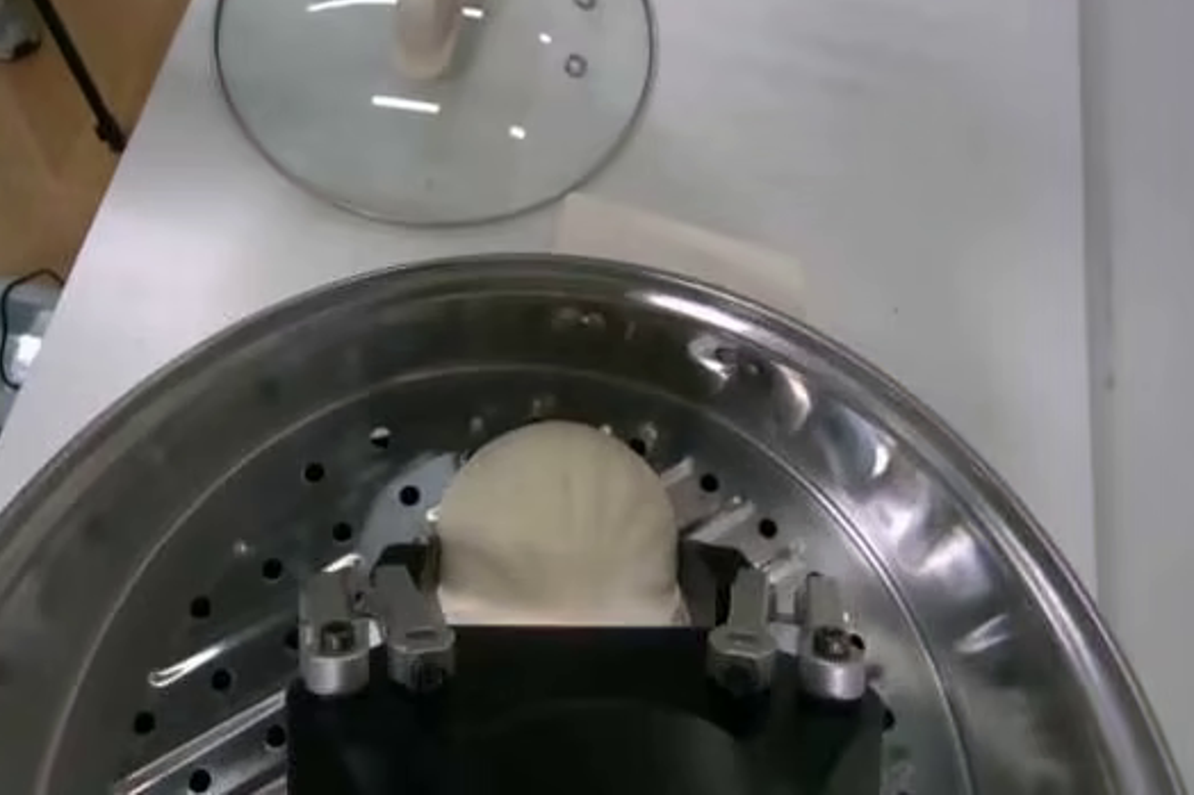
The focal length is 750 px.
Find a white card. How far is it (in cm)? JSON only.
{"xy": [673, 249], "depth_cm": 44.4}
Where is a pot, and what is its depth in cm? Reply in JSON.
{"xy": [242, 447], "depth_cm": 23.8}
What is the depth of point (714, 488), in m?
0.261
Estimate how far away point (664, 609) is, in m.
0.225
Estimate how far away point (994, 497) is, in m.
0.186
